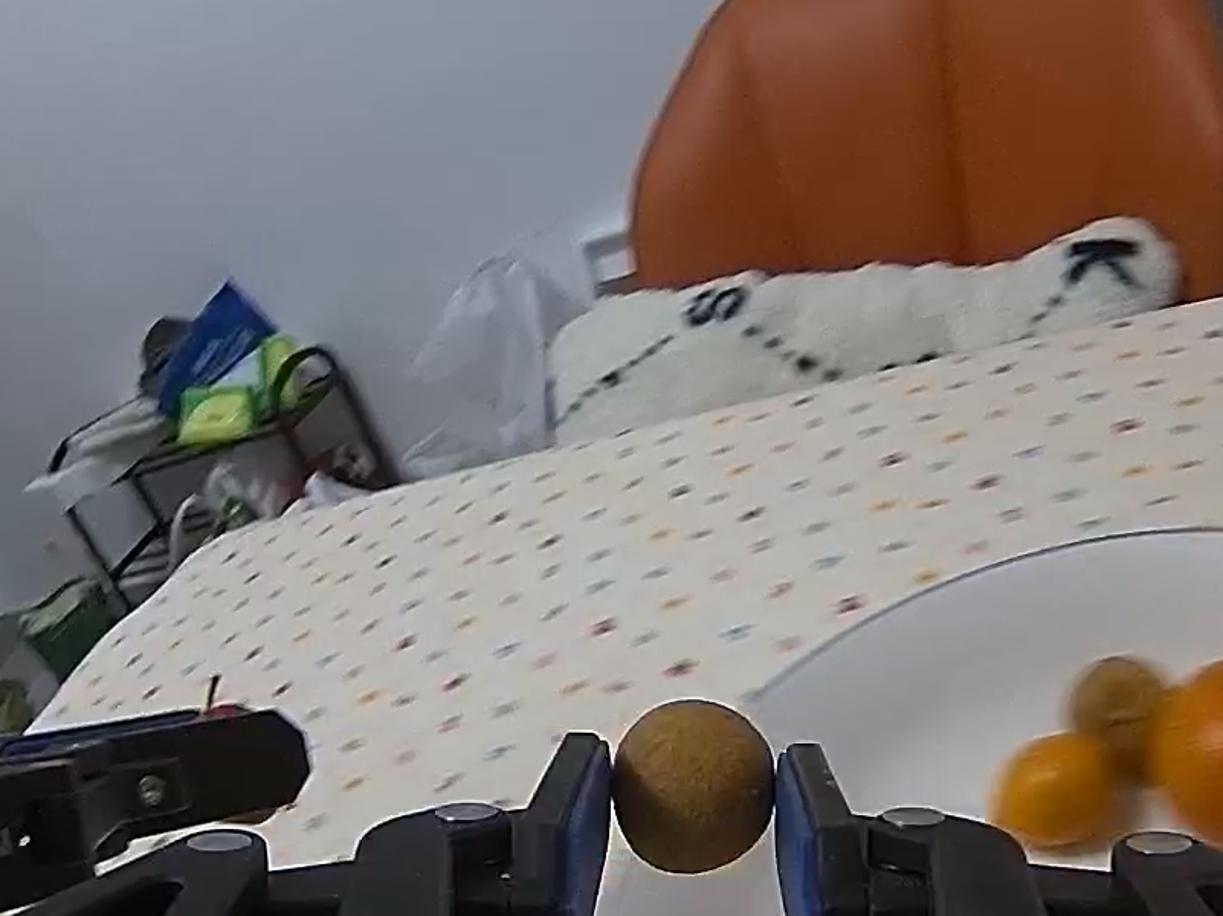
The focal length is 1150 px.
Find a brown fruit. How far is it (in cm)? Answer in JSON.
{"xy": [692, 786], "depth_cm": 13.5}
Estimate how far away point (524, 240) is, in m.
1.800
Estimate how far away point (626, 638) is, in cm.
38.0
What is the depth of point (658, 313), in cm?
80.8
